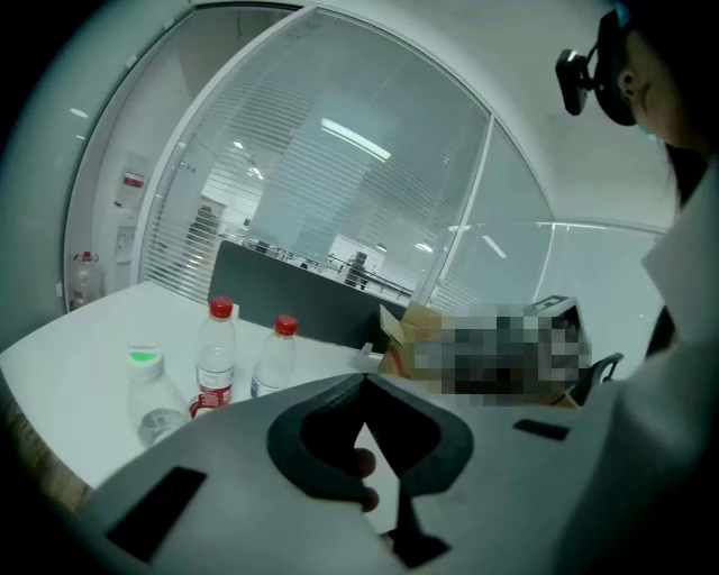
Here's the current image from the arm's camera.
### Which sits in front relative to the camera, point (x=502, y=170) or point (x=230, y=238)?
point (x=230, y=238)

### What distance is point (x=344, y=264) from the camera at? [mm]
669

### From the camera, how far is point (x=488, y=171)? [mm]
731

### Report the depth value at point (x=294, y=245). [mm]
597

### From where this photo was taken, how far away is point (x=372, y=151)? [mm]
571

